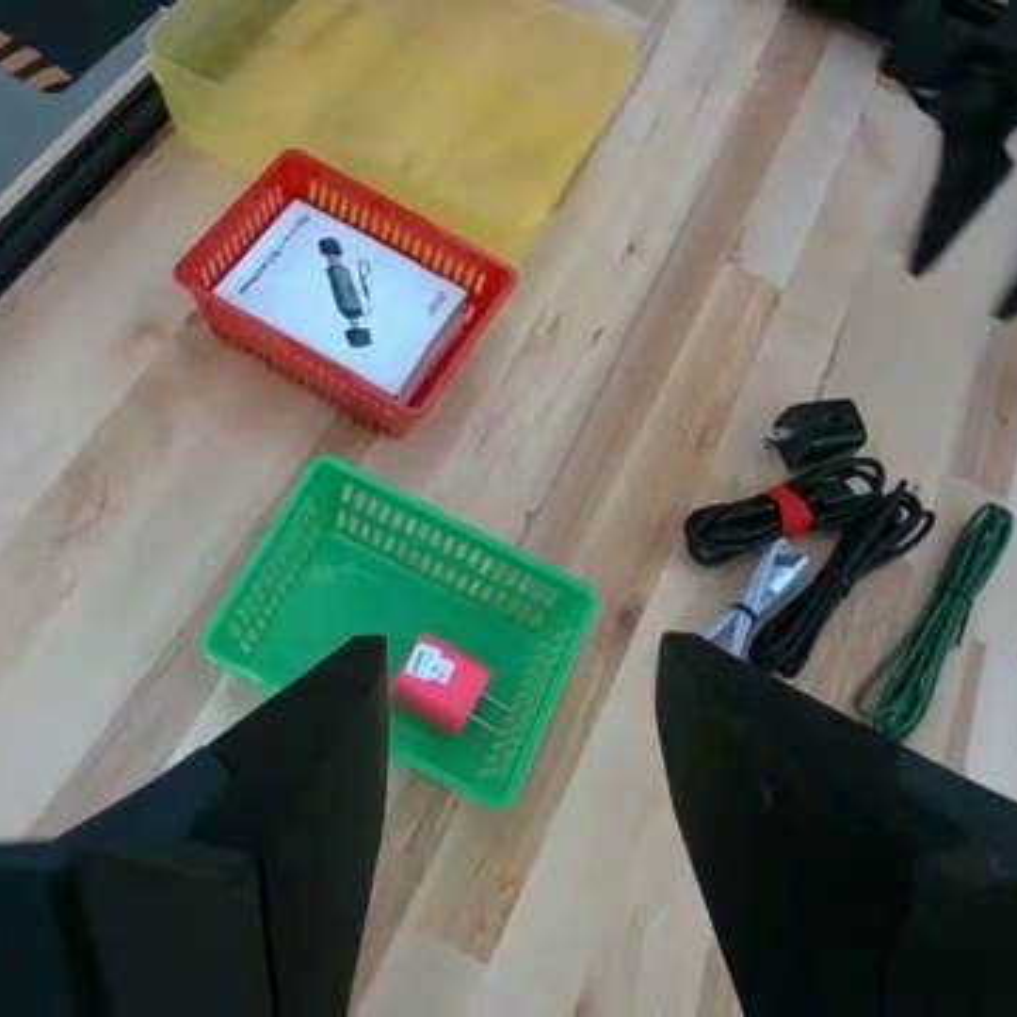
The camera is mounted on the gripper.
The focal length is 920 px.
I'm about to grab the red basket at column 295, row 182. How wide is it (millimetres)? 151
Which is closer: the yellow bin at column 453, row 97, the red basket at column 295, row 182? red basket
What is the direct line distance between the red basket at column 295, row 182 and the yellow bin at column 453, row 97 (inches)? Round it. 7
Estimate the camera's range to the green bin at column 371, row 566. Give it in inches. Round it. 19
